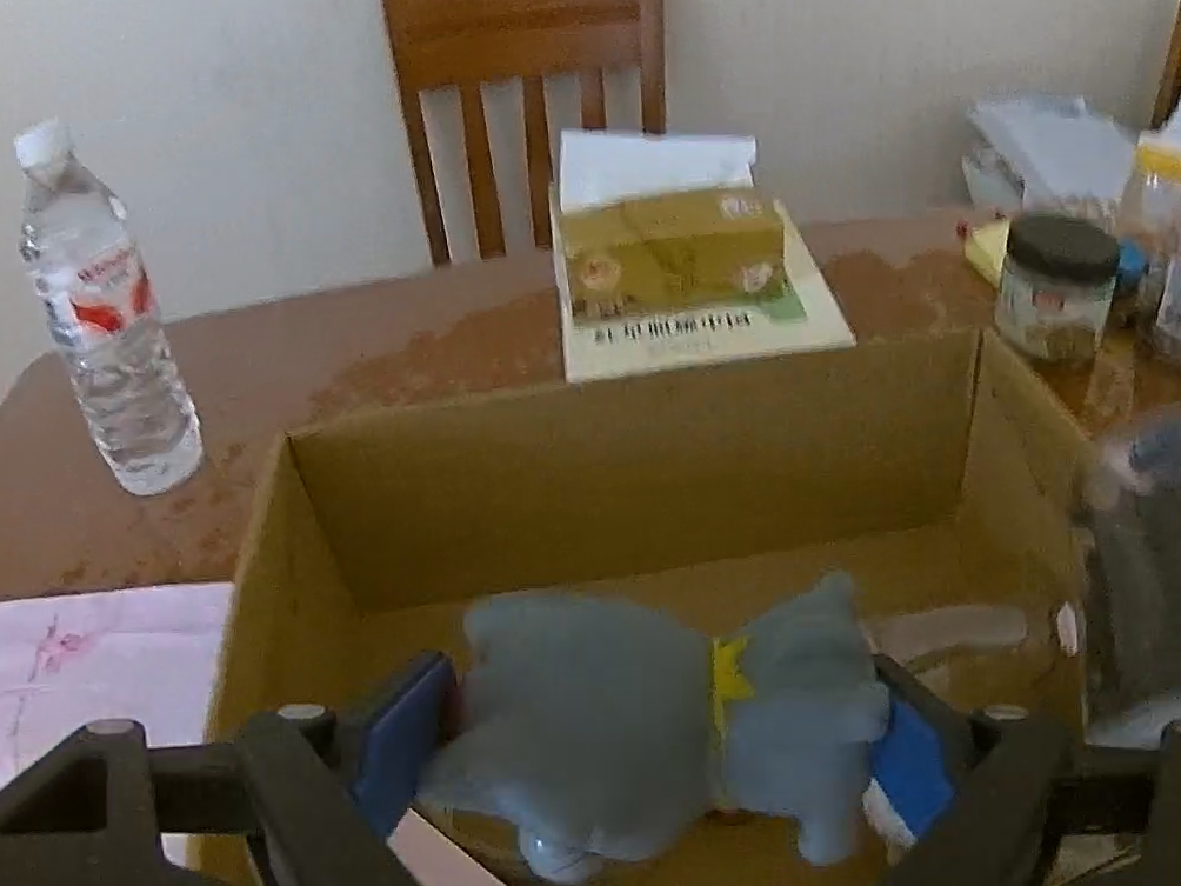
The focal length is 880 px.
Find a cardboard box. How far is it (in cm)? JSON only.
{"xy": [671, 251], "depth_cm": 49.7}
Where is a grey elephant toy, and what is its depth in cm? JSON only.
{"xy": [612, 724], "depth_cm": 12.6}
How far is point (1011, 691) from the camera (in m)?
0.326
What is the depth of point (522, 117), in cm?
117.2
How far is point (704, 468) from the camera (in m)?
0.358
